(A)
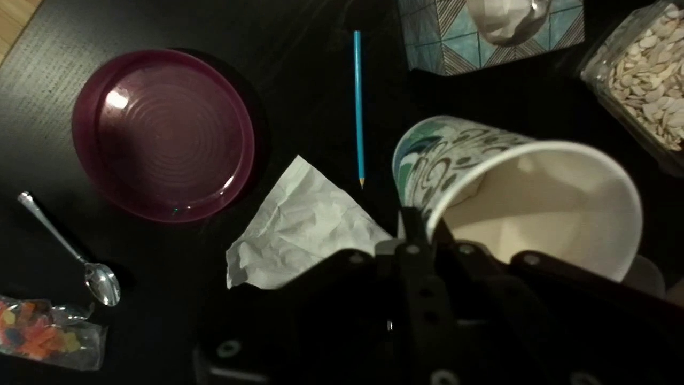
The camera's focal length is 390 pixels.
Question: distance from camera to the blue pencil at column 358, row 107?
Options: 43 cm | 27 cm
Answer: 43 cm

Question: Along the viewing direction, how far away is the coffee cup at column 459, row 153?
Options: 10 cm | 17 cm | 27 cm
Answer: 17 cm

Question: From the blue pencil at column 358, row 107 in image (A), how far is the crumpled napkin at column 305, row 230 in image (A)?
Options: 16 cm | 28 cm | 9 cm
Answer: 16 cm

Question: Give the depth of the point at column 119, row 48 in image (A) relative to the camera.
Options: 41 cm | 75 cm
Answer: 41 cm

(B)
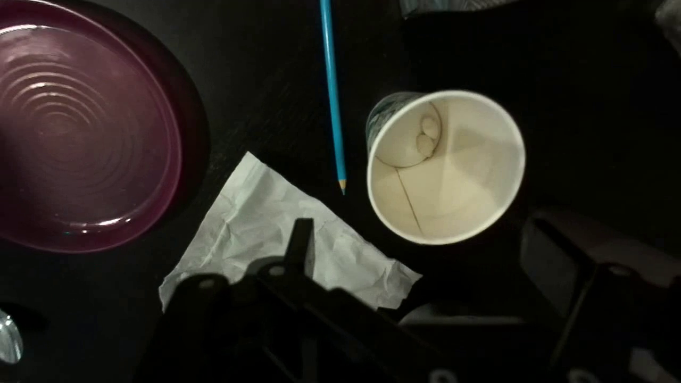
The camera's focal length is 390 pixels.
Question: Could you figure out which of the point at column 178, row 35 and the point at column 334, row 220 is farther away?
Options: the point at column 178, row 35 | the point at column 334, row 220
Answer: the point at column 334, row 220

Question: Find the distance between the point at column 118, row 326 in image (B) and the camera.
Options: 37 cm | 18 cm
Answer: 37 cm

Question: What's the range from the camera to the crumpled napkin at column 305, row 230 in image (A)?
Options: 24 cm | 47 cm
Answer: 47 cm

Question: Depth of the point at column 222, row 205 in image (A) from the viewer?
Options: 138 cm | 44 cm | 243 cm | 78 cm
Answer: 44 cm

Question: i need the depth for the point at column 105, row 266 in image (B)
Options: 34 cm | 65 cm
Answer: 34 cm

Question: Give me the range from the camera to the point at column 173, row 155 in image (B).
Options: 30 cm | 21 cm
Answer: 30 cm

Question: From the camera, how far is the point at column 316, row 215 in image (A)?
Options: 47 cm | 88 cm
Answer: 47 cm

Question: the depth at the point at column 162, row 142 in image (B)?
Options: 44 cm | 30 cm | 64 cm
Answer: 30 cm

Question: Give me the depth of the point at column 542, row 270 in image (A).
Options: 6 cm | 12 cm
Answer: 12 cm

